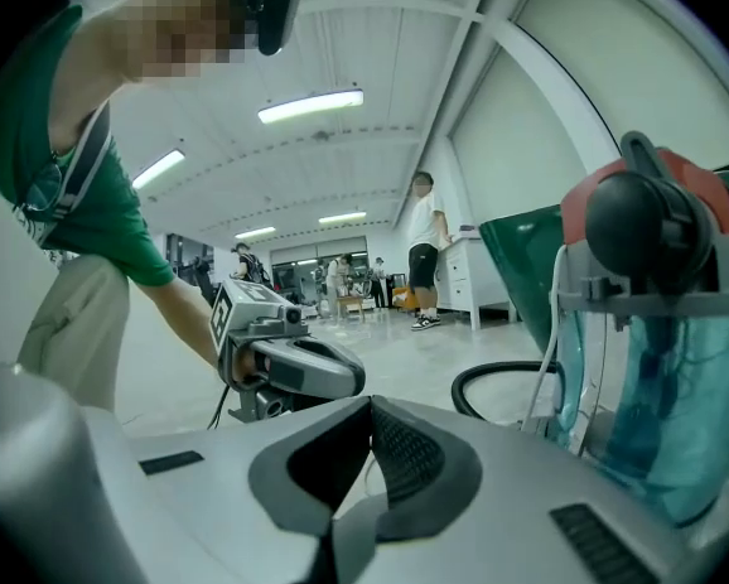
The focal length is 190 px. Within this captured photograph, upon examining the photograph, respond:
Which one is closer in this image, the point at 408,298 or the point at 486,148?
the point at 486,148

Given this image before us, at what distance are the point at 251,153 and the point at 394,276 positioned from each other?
13.953 ft

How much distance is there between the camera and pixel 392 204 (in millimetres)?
4653

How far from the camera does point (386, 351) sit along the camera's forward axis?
46.75 inches

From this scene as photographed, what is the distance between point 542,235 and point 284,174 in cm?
393.9

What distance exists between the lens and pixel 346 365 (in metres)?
0.149

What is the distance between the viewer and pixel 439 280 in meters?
1.926

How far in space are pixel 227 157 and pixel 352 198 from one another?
2815 mm

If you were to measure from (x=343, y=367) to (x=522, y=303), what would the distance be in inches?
32.27

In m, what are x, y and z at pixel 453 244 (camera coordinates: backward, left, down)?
(-1.509, -0.751, -0.415)

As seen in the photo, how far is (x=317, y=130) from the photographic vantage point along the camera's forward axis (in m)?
2.292

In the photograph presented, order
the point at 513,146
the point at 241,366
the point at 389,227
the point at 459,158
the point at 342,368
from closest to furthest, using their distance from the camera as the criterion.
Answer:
the point at 342,368, the point at 241,366, the point at 513,146, the point at 459,158, the point at 389,227

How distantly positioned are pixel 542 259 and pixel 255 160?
3.599 meters

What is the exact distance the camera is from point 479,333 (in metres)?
1.234

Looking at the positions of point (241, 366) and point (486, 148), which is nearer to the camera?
point (241, 366)

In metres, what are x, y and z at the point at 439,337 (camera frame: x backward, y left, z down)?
(-1.331, -0.558, 0.336)

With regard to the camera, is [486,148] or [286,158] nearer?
[486,148]

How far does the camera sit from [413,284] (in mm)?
1802

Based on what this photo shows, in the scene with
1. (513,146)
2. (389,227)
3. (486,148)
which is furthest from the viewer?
(389,227)

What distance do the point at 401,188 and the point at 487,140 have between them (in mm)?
2773

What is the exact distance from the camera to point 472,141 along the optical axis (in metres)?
1.762

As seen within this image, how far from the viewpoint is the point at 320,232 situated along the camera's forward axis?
531.9 centimetres

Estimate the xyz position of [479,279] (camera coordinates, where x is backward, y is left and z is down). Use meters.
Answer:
(-1.383, -0.924, -0.110)
